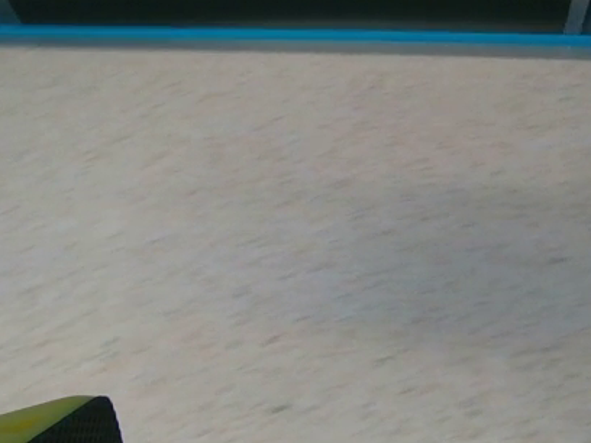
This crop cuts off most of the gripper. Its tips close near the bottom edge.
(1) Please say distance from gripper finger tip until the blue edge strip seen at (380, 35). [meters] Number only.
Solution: 0.421
